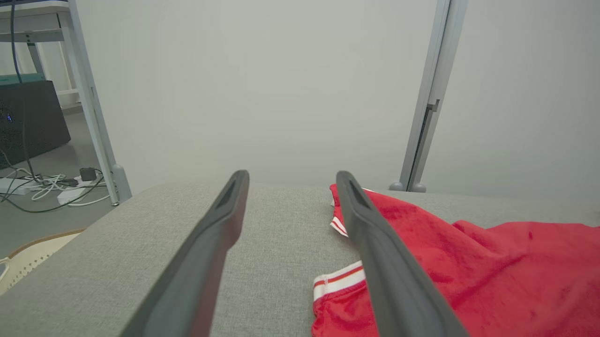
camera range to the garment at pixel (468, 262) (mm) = 225
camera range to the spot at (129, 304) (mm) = 218
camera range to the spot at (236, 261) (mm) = 269
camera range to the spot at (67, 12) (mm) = 691
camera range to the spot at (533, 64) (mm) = 574
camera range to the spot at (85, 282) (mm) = 244
